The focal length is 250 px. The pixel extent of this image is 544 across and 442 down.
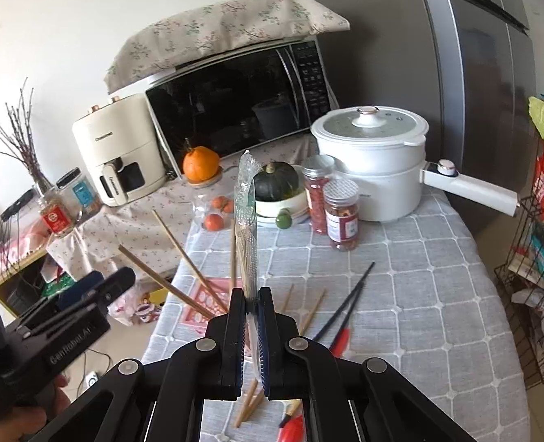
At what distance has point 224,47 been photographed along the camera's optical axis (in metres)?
0.467

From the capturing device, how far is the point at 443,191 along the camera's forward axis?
1.647ft

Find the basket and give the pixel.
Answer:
(205, 302)

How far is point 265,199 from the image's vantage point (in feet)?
1.690

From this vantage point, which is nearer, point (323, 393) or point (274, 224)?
point (323, 393)

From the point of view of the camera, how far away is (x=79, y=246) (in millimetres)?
612

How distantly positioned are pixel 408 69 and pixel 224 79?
18.28 inches

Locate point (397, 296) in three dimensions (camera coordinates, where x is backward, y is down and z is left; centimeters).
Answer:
(-34.1, 11.3, -19.6)

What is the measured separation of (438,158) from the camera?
1.764ft

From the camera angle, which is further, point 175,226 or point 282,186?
point 175,226

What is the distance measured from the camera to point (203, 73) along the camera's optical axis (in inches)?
19.43

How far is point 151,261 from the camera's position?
2.327 ft

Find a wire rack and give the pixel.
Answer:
(540, 271)

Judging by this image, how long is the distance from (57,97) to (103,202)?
47.4cm

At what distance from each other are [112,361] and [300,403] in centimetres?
77.4

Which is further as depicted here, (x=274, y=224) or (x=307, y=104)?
(x=307, y=104)

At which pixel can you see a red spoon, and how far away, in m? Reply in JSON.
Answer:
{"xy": [289, 432], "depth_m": 0.215}

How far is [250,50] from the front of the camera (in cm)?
50.0

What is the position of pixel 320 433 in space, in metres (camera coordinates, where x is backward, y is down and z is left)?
(-0.042, 0.049, -0.013)

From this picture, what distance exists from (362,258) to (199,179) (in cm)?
35.6
